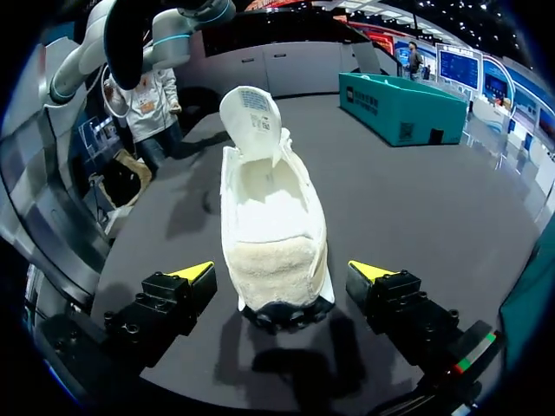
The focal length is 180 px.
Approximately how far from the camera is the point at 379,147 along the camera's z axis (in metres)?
0.356

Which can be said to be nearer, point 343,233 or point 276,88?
point 343,233

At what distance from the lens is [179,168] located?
1.372 ft

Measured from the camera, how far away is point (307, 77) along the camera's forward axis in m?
2.128

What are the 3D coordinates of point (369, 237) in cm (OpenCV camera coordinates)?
(10.8, 4.6, 20.4)

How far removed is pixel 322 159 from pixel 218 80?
8.026 feet

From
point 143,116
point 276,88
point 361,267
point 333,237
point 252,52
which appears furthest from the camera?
point 276,88

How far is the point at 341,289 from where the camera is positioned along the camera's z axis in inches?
6.50

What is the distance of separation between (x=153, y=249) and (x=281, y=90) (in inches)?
101.40

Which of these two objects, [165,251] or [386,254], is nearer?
[386,254]

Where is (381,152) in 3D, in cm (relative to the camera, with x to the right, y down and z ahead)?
(21.2, -10.1, 34.3)

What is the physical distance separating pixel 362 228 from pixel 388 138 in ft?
0.917

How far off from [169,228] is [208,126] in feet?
1.748

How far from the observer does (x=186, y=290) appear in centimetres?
7.2

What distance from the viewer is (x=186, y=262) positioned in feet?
0.699

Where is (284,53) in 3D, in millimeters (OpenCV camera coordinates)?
(32, -1927, 1862)

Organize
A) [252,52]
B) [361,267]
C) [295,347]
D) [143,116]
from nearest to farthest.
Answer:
[361,267]
[295,347]
[143,116]
[252,52]

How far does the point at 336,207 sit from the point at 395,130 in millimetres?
257

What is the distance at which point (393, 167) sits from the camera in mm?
298

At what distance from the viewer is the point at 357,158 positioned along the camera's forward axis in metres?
0.335

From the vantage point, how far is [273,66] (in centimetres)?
198.2

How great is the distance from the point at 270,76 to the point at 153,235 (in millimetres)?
2508
